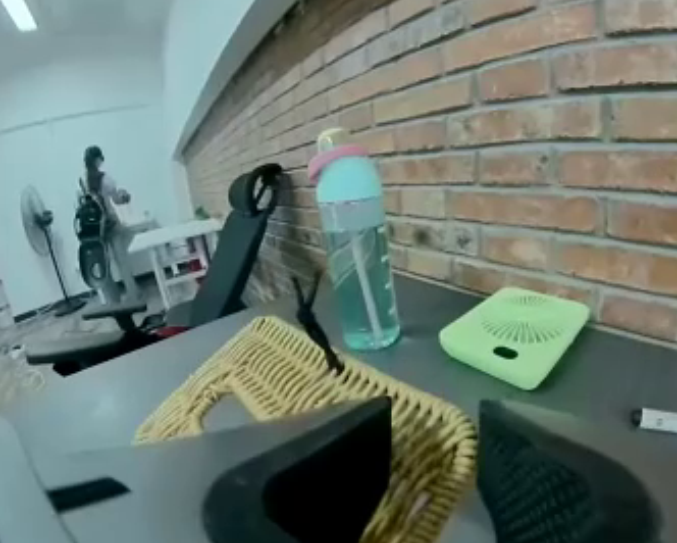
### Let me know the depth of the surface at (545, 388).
25.4 centimeters

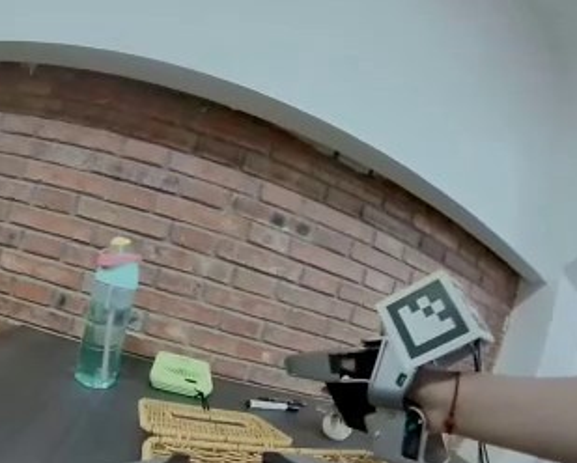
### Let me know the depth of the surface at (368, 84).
75.8 centimeters

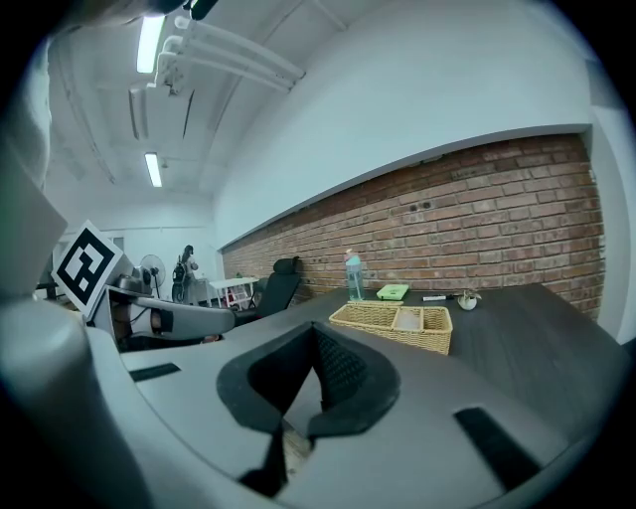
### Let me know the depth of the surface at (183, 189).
324.2 centimeters

